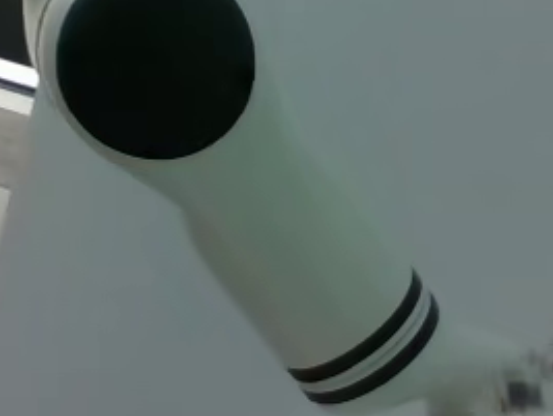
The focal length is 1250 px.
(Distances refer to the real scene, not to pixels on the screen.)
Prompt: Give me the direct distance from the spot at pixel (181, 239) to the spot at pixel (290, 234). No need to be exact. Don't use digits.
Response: twenty-eight centimetres

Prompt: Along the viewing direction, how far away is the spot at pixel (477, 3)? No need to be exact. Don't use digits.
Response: sixty-five centimetres

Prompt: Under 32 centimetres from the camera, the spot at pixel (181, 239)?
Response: no

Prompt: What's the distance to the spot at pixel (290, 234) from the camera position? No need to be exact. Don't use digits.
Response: forty-one centimetres

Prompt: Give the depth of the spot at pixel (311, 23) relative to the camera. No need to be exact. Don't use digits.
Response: sixty-six centimetres

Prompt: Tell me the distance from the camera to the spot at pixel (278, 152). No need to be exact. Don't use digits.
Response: forty centimetres

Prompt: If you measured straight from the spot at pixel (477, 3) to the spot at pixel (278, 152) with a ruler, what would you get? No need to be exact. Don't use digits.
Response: twenty-eight centimetres

